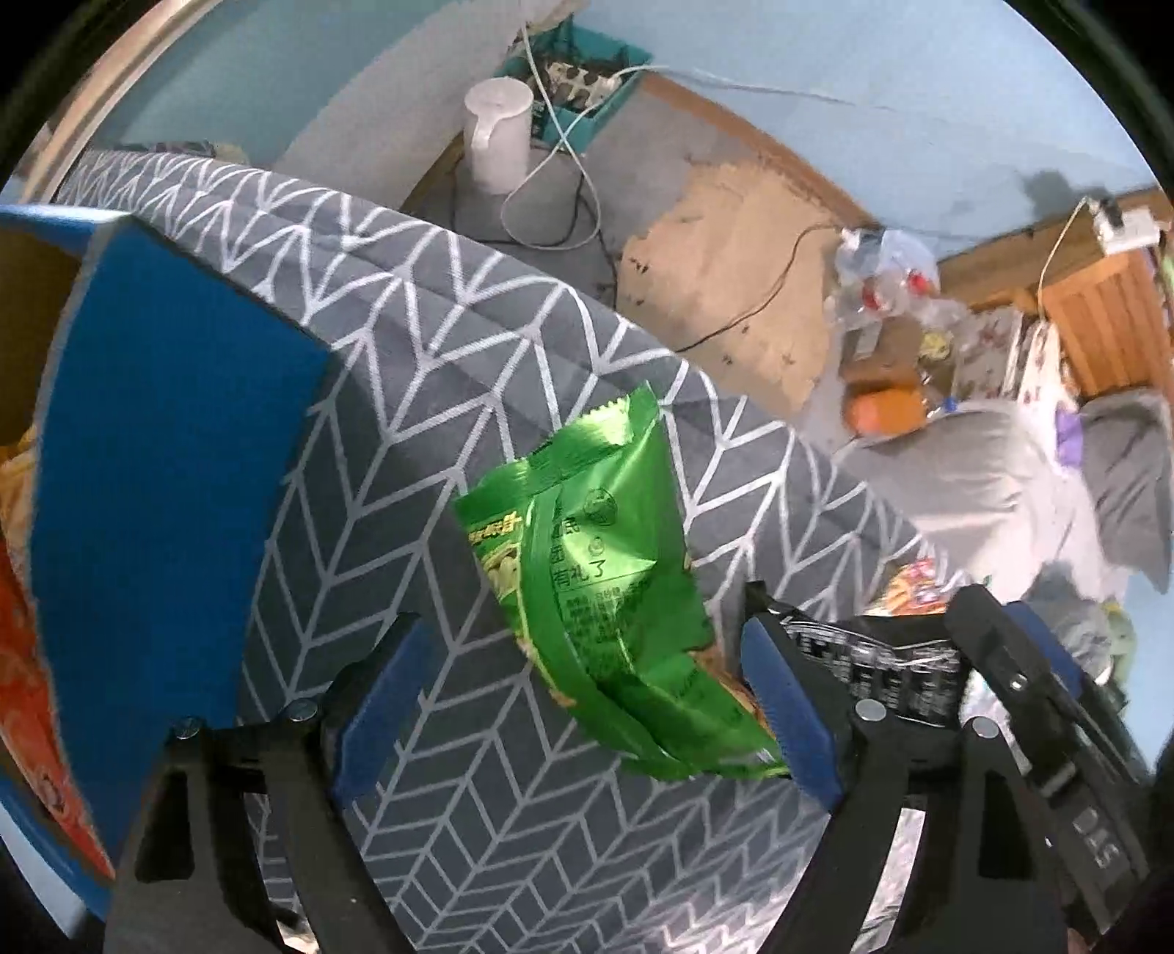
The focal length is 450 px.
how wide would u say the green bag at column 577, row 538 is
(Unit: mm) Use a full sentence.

The green bag at column 577, row 538 measures 49 mm across.

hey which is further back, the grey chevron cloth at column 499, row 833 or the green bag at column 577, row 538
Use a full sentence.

Between the grey chevron cloth at column 499, row 833 and the green bag at column 577, row 538, the one lying at greater depth is the grey chevron cloth.

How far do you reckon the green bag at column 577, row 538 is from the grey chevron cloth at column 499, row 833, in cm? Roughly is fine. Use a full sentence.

Between the green bag at column 577, row 538 and the grey chevron cloth at column 499, row 833, the distance is 16 cm.

